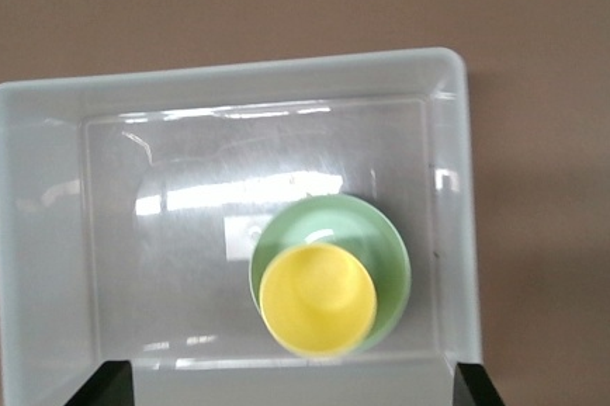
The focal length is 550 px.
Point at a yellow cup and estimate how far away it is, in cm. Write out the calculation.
Location: (318, 292)
Edges: (259, 299), (375, 299)
Size in the image = 375 - 259 = 116 px
True size ≈ 7.6 cm
Depth = focal length · true size / size in the image = 550 · 7.6 / 116 = 36.0 cm
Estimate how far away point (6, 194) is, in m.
0.383
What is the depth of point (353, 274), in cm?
35.4
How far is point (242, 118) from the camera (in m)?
0.451
